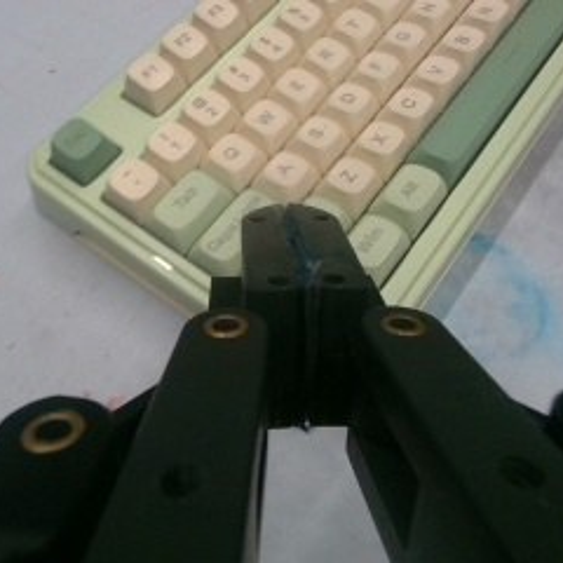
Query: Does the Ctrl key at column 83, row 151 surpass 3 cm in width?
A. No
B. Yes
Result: A
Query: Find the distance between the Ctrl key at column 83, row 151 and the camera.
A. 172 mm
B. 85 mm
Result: A
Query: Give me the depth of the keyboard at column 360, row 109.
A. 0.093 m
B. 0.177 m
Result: B
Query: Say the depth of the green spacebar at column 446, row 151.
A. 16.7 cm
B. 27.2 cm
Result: A
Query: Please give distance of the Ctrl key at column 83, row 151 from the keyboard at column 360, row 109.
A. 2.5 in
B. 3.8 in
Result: B
